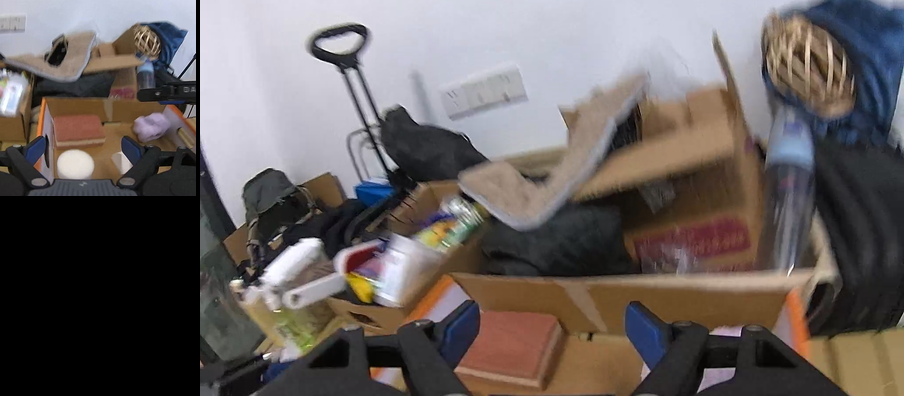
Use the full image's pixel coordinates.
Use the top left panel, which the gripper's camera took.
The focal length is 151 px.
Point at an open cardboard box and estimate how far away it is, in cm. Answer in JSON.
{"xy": [105, 104], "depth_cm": 34.2}
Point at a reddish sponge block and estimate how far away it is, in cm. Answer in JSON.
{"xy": [78, 130], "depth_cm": 30.0}
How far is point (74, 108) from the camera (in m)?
0.330
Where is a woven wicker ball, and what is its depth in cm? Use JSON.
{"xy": [147, 41], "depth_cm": 70.9}
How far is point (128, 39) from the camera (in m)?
0.552
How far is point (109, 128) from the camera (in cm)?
35.8
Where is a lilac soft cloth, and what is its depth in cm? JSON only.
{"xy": [150, 127], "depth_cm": 32.1}
